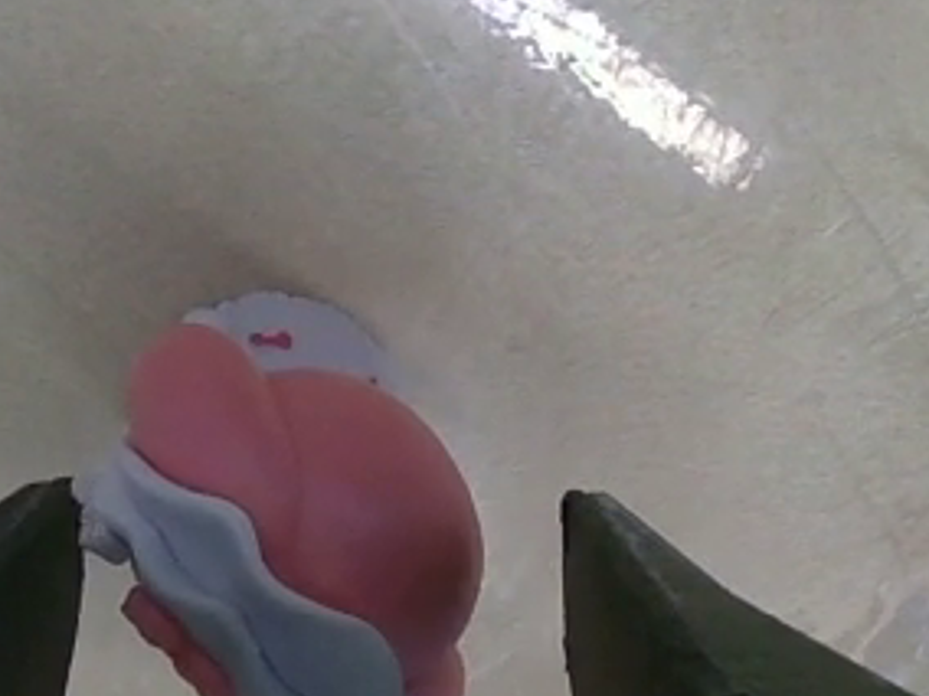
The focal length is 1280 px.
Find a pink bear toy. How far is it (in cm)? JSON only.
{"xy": [289, 514], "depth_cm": 12.9}
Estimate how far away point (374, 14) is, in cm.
16.8
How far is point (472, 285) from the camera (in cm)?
18.3
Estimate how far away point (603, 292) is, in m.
0.19
